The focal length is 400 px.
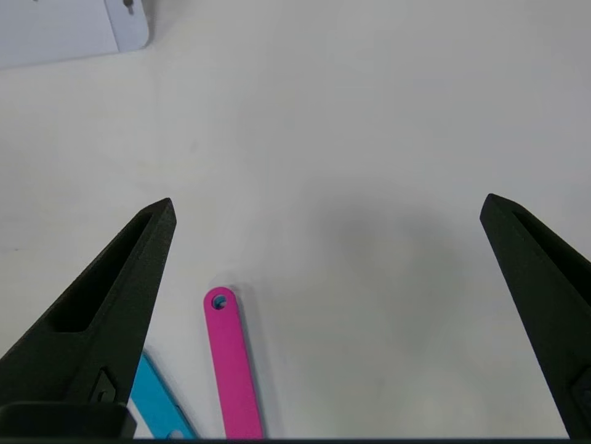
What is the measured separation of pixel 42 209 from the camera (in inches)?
11.37

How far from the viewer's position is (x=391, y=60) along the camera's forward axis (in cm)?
32.3

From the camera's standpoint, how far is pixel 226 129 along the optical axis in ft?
1.007

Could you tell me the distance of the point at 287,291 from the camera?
25.8cm

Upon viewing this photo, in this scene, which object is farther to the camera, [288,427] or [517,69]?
[517,69]

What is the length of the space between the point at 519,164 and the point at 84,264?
30.9 centimetres

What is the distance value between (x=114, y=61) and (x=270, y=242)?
0.212m

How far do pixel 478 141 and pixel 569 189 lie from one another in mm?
69

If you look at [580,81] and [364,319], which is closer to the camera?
[364,319]

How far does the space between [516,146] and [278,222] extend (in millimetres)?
181

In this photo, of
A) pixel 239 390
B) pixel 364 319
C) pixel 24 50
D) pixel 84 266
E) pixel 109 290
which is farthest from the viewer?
pixel 24 50

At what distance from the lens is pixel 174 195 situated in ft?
0.945

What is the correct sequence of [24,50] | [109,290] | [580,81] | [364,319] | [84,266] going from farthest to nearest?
1. [24,50]
2. [580,81]
3. [84,266]
4. [364,319]
5. [109,290]

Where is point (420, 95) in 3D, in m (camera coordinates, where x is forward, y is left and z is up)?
(0.309, -0.096, 0.097)

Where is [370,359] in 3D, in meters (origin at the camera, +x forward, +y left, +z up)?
(0.239, -0.045, -0.083)

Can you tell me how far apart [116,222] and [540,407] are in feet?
0.956

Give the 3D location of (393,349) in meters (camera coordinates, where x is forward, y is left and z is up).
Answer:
(0.241, -0.059, -0.077)

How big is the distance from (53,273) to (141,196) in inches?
3.03

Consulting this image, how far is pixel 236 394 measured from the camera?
0.225 metres

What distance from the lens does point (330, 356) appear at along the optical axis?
9.48 inches

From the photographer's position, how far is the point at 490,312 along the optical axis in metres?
0.246

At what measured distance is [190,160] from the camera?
0.979 feet
